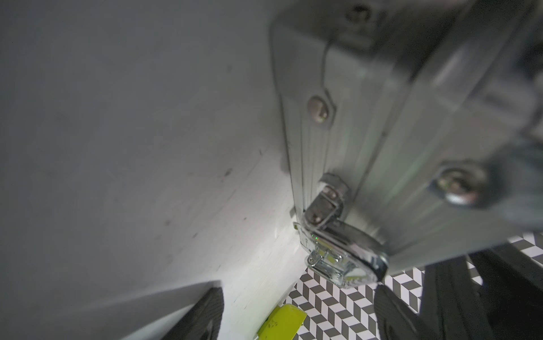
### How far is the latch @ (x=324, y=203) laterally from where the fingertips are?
right 14mm

